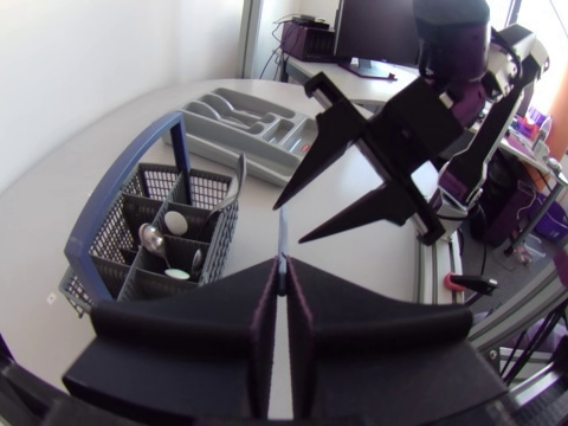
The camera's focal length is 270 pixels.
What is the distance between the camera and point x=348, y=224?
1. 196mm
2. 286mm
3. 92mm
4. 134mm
1
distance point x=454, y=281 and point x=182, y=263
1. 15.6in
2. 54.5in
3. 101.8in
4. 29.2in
1
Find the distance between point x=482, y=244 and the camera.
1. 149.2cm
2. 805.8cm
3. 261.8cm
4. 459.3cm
1
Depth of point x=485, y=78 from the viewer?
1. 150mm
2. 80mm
1
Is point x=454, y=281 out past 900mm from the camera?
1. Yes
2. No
2
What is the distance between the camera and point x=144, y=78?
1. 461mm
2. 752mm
2
